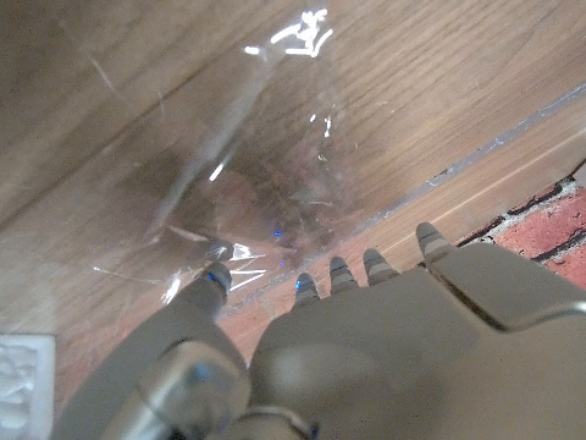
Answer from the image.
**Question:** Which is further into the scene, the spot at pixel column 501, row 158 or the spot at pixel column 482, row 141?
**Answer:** spot at pixel column 501, row 158

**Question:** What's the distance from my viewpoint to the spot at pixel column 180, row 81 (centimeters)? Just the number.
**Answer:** 7.8

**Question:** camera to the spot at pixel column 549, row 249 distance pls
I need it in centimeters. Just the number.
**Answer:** 37.5

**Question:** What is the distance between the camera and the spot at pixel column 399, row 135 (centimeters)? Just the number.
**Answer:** 13.7

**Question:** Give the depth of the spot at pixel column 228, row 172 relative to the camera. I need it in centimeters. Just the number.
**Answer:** 11.1

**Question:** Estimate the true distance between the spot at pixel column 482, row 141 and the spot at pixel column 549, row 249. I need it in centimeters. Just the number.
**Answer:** 32.9

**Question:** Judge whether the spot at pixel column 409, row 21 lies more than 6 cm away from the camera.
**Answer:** Yes.

